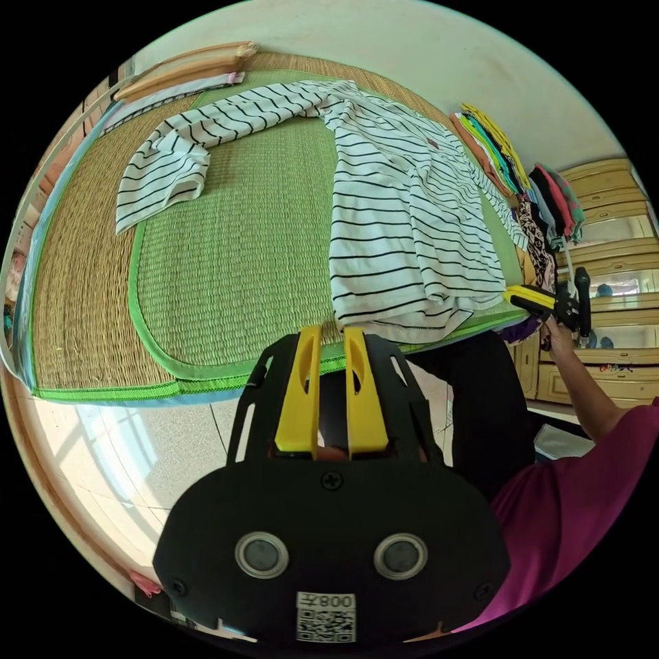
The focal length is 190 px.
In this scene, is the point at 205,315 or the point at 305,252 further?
the point at 305,252

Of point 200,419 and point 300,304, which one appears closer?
point 300,304

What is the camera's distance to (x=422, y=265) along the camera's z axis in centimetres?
23.5

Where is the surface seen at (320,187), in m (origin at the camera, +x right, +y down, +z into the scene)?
(-0.017, -0.188, 0.202)

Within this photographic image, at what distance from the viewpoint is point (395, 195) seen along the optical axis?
234 millimetres

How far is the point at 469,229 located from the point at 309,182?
1.145ft

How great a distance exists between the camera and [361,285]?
8.12 inches

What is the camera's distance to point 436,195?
28.1 centimetres

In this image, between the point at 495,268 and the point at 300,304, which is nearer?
the point at 300,304

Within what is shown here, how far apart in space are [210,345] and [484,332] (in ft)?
1.60

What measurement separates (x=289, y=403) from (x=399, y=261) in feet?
0.71

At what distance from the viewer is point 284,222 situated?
184 mm

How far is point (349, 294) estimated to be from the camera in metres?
0.20

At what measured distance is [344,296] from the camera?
0.20 m

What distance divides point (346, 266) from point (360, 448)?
0.18 meters

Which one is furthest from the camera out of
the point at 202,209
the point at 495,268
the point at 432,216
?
the point at 495,268

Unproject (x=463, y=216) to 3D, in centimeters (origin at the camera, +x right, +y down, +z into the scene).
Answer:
(27.1, -24.8, 30.4)

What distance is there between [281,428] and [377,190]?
29.7 centimetres

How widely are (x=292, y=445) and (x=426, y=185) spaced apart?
42.1 centimetres

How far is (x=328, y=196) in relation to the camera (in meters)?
0.21

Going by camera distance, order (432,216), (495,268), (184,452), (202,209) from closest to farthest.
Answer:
(202,209) < (432,216) < (495,268) < (184,452)

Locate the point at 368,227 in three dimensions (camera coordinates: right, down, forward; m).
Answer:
(0.043, -0.134, 0.217)

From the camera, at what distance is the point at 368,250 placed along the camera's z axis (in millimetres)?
214
